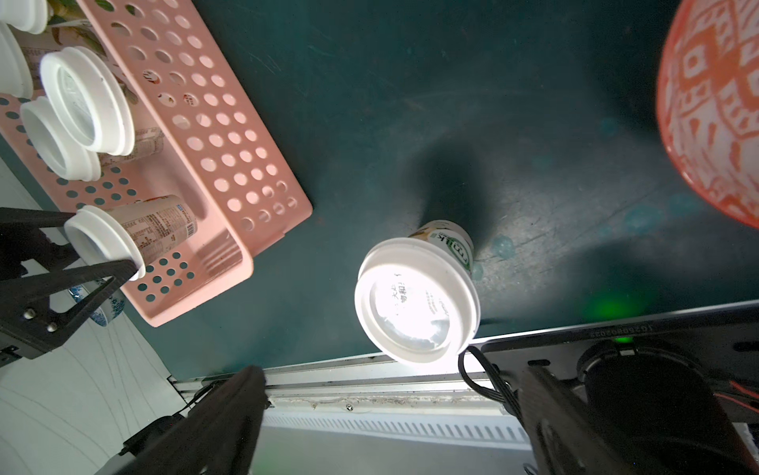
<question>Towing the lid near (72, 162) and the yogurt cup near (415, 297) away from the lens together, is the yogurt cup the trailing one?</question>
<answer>yes</answer>
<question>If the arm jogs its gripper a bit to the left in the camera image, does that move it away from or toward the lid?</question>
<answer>toward</answer>
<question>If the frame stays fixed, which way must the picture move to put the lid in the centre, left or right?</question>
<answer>right</answer>
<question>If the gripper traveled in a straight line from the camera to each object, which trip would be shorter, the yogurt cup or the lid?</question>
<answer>the yogurt cup</answer>
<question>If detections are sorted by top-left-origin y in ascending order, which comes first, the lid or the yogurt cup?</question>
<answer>the lid</answer>
